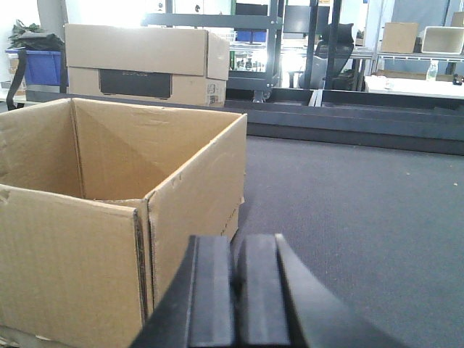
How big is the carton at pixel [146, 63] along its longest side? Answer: It's about 20.4 inches long.
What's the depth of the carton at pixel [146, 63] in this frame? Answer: It's roughly 41.9 inches from the lens.
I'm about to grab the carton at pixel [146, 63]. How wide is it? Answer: I'd estimate 8.5 inches.
